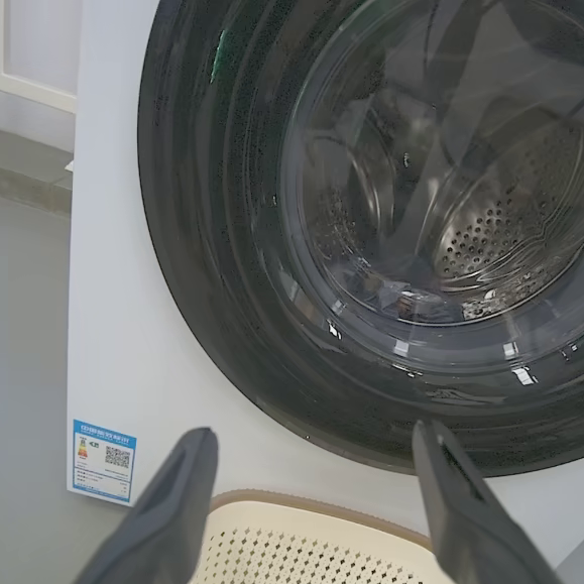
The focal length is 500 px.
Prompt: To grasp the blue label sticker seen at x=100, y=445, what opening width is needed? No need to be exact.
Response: 7 centimetres

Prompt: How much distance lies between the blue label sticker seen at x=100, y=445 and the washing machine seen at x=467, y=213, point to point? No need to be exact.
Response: 42 centimetres

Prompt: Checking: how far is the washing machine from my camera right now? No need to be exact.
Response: 39 centimetres

